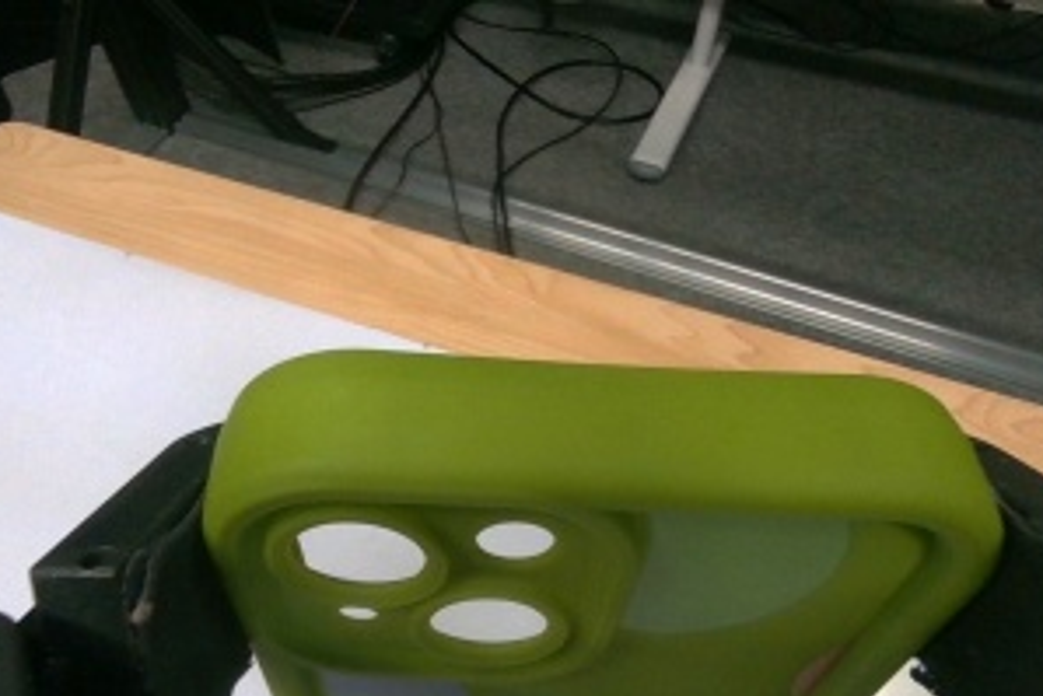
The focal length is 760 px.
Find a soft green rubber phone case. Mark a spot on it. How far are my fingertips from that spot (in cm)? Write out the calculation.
Where the fingertips would meet: at (552, 462), depth ≈ 11.2 cm
Soft green rubber phone case: at (589, 575), depth ≈ 7.5 cm
Forward = object depth - fingertip depth = 7.5 - 11.2 = -3.7 cm
Right of the fingertips ≈ 0.1 cm
Down from the fingertips ≈ 0.9 cm
Distance = √(forward² + right² + down²) = √((-3.7)² + 0.1² + 0.9²) = 3.8 cm
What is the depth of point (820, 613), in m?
0.08
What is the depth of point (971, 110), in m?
1.52
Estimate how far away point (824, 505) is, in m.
0.07
